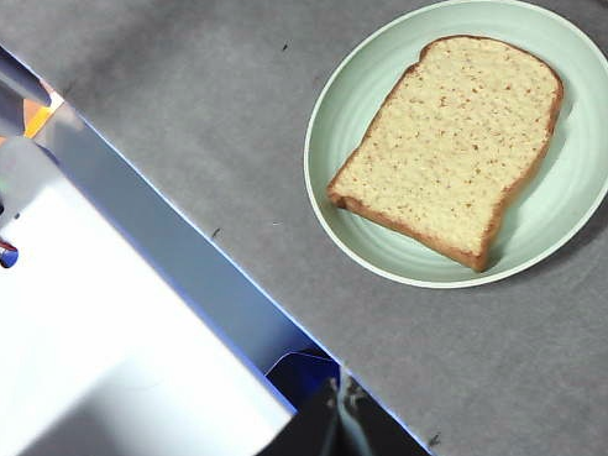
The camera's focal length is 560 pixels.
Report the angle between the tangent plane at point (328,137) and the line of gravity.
51 degrees
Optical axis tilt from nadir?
30 degrees
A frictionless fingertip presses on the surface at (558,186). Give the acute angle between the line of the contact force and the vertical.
7 degrees
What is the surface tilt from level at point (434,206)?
5 degrees
